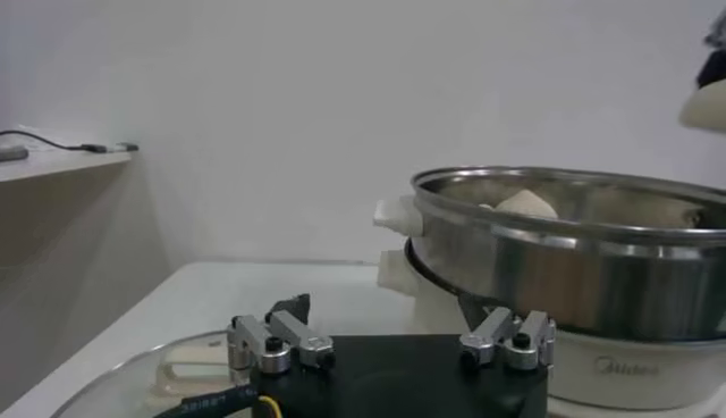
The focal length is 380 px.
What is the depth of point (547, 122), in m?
0.667
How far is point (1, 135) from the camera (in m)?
0.643
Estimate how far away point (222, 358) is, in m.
0.349
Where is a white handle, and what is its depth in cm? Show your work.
Location: (397, 215)
Edge pixels: (373, 216), (421, 216)
Span in pixels = 421 - 373 = 48 px
Physical span ≈ 4.5 cm
Distance from the camera = focal length × physical span / span in pixels = 380 × 4.5 / 48 = 35.6 cm
